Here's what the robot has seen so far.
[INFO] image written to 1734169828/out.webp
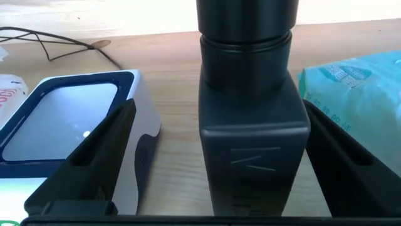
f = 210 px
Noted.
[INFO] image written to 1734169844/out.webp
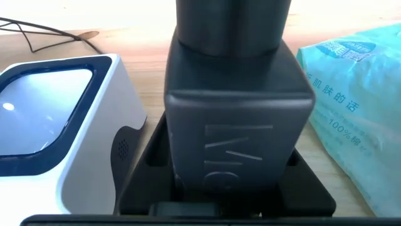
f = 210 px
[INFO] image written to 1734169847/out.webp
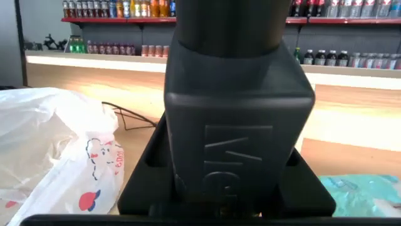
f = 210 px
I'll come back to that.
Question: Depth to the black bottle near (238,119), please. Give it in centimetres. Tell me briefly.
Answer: Approximately 5.0 centimeters.

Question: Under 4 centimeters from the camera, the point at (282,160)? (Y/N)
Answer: N

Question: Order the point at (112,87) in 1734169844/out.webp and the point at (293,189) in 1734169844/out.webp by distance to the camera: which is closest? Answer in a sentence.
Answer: The point at (293,189) in 1734169844/out.webp sits closer.

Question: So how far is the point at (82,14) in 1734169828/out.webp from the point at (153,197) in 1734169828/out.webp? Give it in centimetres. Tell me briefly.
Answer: Roughly 40.7 centimeters.

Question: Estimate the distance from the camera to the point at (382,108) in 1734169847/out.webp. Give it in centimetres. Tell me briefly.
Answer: Estimated at 43.4 centimeters.

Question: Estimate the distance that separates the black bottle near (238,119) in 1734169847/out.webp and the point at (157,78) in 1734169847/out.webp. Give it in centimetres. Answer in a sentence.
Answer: I get 52.9 centimeters.

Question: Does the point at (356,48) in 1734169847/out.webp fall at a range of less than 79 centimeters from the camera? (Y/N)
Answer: N

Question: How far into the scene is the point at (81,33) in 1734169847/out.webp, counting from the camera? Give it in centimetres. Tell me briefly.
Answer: Estimated at 197.9 centimeters.

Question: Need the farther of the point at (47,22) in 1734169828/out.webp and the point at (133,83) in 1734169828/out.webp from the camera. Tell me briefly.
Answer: Farther: the point at (47,22) in 1734169828/out.webp

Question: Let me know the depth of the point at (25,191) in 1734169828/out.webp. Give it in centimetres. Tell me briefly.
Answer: Roughly 10.8 centimeters from the viewpoint.

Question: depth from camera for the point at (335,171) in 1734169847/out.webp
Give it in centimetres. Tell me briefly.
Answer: About 38.0 centimeters from the camera.

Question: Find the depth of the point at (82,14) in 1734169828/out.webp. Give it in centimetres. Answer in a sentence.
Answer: I'd say 40.6 centimeters.

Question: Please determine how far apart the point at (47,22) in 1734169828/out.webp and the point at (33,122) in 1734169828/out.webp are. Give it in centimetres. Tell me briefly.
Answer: Roughly 40.3 centimeters in a straight line.

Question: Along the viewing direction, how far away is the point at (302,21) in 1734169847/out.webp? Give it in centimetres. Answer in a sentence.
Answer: The camera is 149.8 centimeters from the point at (302,21) in 1734169847/out.webp.

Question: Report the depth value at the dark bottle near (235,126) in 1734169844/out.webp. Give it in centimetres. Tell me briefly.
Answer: Approximately 5.4 centimeters.

